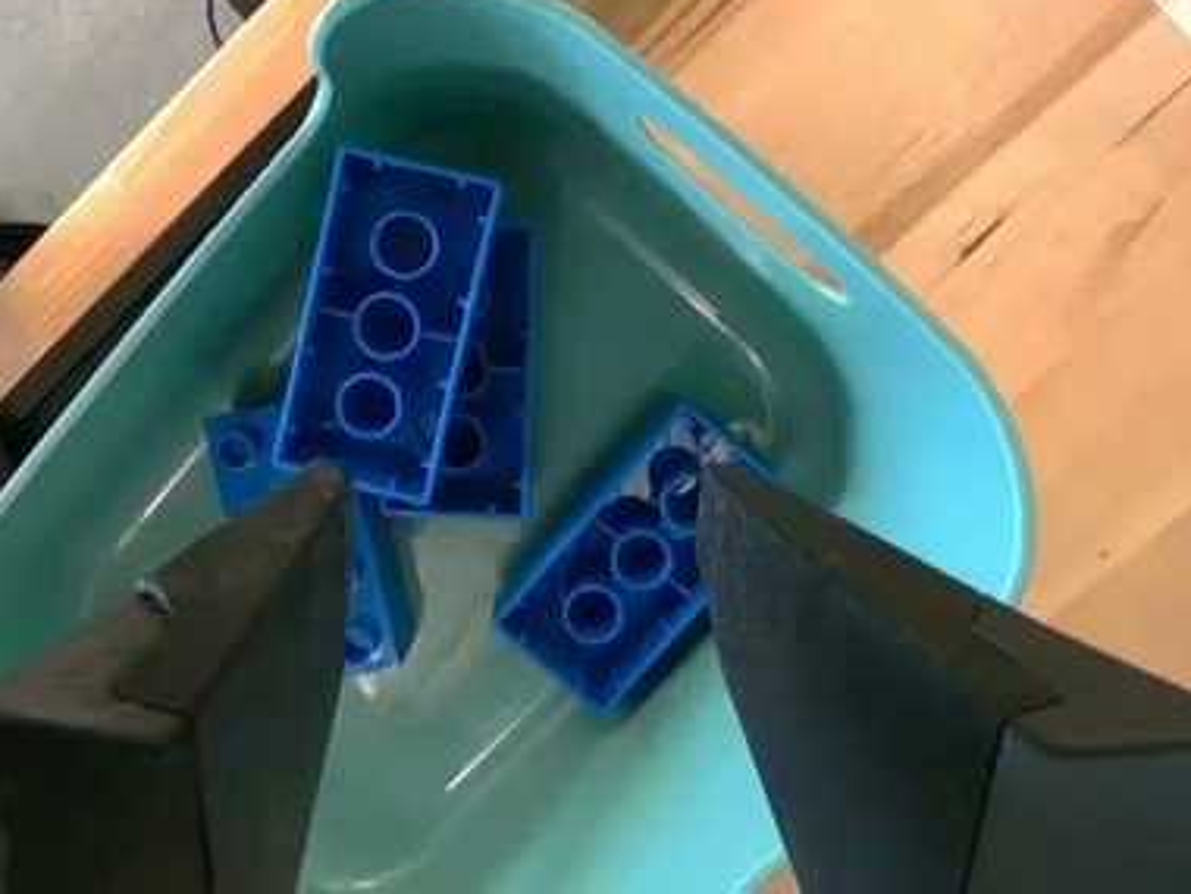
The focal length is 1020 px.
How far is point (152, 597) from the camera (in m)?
0.07
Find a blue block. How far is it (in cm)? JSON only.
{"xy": [405, 230], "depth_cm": 19.6}
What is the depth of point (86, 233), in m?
0.25
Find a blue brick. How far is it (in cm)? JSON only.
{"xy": [484, 468], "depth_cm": 21.9}
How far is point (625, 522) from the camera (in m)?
0.22
